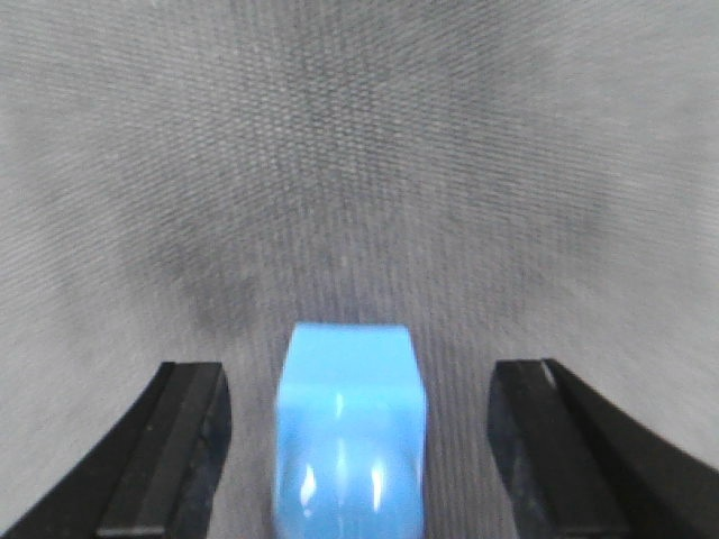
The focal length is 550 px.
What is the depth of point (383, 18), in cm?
13.7
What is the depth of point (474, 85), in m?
0.141
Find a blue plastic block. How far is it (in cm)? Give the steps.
Pixel: (351, 395)
Opposite edges: (277, 430), (423, 434)
Apparent size = √((423 - 277)² + (434 - 430)²) = 146 px
True size ≈ 3.0 cm
Distance = focal length · true size / apparent size = 550 · 3.0 / 146 = 11.3 cm
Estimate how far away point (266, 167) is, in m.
0.146
